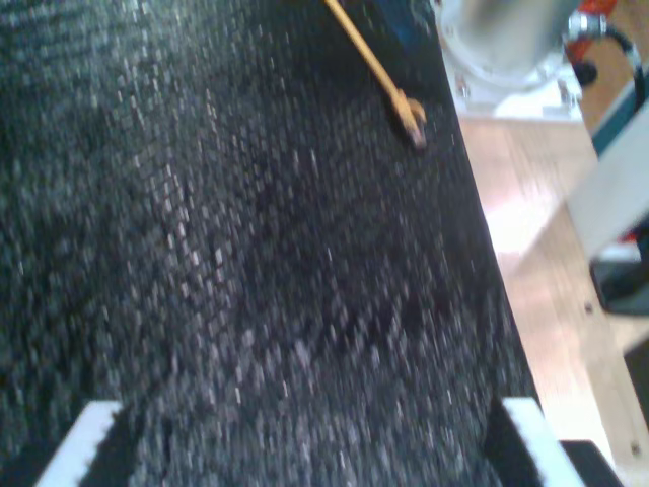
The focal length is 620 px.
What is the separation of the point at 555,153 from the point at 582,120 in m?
0.06

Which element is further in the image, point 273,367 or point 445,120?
point 445,120

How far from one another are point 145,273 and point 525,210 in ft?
1.03

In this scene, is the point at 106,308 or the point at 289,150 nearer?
the point at 106,308

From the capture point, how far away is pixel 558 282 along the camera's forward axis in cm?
47.4

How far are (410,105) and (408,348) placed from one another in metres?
0.20

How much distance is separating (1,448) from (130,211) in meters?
0.14

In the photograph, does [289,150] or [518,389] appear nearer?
[518,389]

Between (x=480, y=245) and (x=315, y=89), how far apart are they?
15.8 centimetres

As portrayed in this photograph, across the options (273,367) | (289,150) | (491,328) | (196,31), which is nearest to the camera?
(273,367)

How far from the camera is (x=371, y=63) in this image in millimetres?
455

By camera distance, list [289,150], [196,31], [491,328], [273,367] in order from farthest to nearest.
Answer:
[196,31] → [289,150] → [491,328] → [273,367]

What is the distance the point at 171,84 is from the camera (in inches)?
16.21

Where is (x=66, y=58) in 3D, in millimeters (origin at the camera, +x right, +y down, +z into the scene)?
(-168, -123, 404)

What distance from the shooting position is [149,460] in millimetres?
275

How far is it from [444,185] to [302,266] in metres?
0.12

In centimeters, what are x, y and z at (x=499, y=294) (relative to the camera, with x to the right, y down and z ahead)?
(10.2, 2.7, 36.6)

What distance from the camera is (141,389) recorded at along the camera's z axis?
0.959 ft

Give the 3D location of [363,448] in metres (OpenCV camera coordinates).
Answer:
(0.018, 0.094, 0.292)

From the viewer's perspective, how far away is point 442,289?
0.36 metres

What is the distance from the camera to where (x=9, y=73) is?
0.39 m

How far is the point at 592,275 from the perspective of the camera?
18.87 inches

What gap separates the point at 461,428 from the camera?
30.7 cm
